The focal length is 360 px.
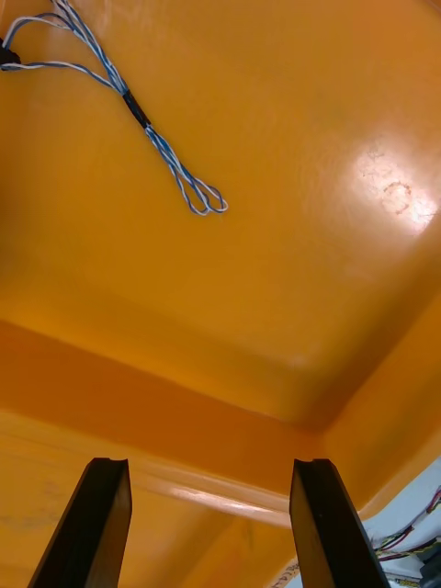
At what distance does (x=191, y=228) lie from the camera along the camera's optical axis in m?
0.219

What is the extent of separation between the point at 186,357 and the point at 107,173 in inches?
5.22

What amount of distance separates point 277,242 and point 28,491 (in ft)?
0.955

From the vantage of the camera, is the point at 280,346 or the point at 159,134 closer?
the point at 159,134

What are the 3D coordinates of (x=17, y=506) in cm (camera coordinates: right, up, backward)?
(-16.9, -18.5, -31.1)

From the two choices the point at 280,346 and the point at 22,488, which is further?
the point at 22,488

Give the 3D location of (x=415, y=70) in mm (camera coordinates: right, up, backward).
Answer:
(109, 120, -192)

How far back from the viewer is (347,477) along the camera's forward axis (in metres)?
0.265

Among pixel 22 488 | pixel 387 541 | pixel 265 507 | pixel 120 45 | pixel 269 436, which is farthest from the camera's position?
pixel 387 541

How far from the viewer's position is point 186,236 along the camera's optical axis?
0.220m

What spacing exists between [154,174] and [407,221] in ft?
0.524

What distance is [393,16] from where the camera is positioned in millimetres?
180

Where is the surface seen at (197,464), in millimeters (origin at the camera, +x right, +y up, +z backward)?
(-9, -104, -220)

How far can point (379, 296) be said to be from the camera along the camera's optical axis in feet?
0.824

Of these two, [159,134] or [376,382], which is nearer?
[159,134]

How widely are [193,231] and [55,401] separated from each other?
0.128m

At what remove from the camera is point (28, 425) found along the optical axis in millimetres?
193

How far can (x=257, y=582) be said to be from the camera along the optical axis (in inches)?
11.42

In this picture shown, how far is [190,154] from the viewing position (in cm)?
20.1

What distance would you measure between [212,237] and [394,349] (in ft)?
0.536

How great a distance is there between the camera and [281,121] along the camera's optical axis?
0.647 feet

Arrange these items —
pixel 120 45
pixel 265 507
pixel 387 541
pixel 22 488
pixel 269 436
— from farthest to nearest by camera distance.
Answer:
pixel 387 541, pixel 22 488, pixel 269 436, pixel 265 507, pixel 120 45

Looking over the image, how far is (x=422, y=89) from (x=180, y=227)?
0.154 metres
